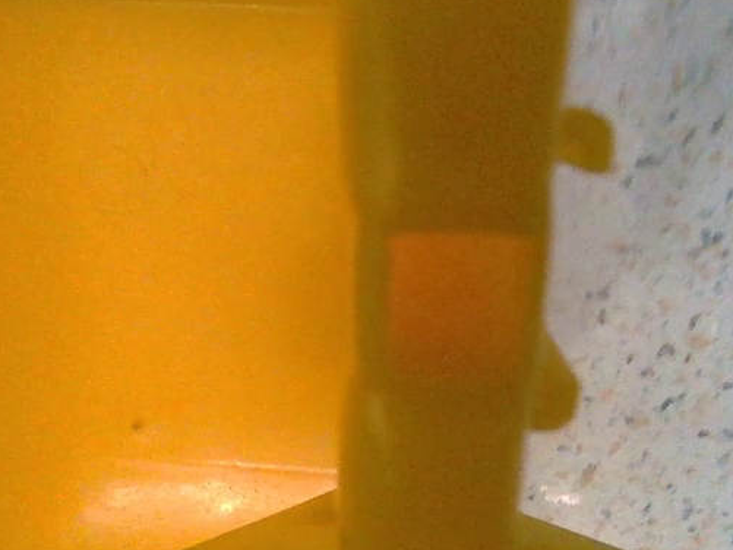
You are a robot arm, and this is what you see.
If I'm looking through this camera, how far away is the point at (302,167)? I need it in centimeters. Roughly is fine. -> about 10 cm
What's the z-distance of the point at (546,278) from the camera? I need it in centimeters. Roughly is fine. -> about 10 cm
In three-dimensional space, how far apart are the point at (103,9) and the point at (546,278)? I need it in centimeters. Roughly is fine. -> about 9 cm
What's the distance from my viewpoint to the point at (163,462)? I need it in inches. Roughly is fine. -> about 5 in
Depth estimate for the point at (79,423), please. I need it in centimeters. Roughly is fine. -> about 12 cm
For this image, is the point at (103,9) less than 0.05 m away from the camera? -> no
